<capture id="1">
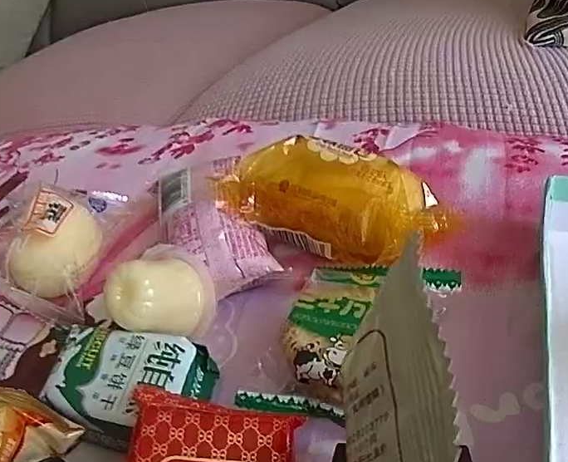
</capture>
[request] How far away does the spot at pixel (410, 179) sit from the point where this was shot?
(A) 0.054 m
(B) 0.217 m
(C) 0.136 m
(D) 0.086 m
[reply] (B) 0.217 m
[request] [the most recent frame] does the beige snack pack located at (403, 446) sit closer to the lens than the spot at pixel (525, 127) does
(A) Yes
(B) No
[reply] (A) Yes
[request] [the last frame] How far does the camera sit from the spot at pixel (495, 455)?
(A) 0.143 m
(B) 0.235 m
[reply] (A) 0.143 m
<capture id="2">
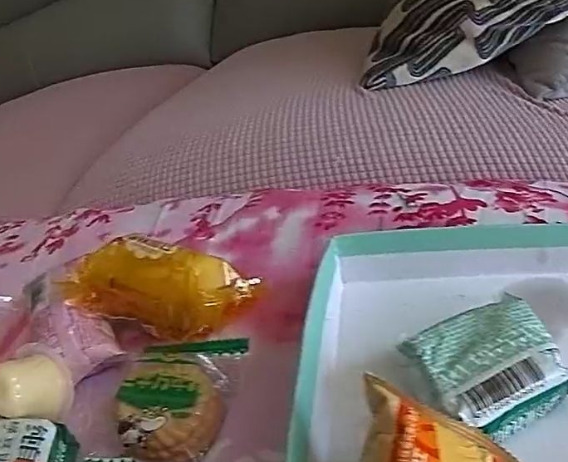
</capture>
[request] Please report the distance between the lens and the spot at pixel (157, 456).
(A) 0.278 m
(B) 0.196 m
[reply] (B) 0.196 m
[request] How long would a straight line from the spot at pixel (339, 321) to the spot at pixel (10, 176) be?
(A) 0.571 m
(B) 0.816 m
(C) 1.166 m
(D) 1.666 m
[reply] (A) 0.571 m
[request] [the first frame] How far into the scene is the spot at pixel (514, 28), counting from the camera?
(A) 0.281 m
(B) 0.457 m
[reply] (B) 0.457 m
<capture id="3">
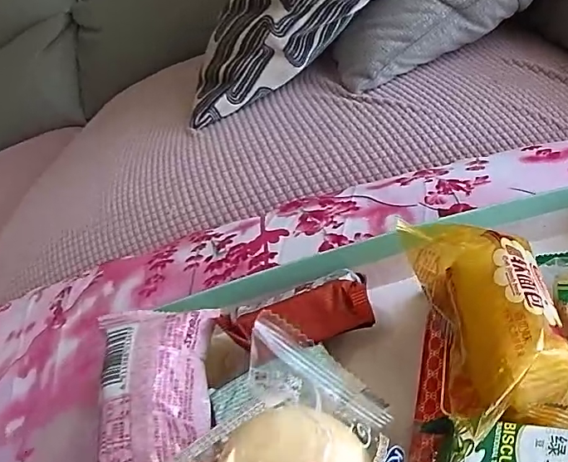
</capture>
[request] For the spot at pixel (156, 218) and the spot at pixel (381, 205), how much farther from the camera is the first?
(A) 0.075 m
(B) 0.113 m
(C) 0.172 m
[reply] (B) 0.113 m
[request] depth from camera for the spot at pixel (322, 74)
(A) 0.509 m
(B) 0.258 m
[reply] (A) 0.509 m
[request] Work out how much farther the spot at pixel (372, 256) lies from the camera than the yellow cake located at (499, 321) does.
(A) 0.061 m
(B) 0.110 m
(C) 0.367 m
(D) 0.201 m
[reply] (B) 0.110 m
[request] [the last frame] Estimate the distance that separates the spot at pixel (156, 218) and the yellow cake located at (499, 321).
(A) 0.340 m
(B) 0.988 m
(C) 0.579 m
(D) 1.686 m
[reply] (A) 0.340 m
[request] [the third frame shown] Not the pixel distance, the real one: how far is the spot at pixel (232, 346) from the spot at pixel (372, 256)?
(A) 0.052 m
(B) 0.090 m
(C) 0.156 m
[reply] (B) 0.090 m
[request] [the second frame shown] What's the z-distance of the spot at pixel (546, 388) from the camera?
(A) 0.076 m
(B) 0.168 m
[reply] (B) 0.168 m
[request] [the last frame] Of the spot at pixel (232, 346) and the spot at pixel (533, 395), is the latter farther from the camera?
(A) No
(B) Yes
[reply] (A) No
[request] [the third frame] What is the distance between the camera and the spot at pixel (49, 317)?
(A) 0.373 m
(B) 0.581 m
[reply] (A) 0.373 m
